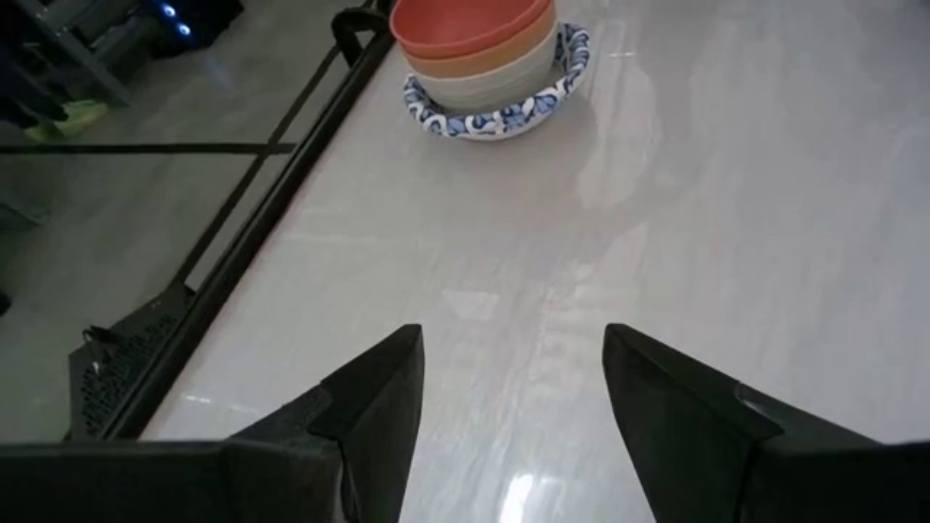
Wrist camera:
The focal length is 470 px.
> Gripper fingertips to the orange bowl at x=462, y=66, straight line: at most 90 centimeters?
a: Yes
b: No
a
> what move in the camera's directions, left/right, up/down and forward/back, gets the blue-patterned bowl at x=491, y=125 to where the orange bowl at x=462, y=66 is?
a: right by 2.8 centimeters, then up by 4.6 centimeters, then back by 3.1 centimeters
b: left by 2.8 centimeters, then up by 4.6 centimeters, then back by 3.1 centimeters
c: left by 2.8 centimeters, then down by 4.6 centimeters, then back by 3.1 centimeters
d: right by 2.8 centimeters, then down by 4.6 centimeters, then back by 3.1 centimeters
b
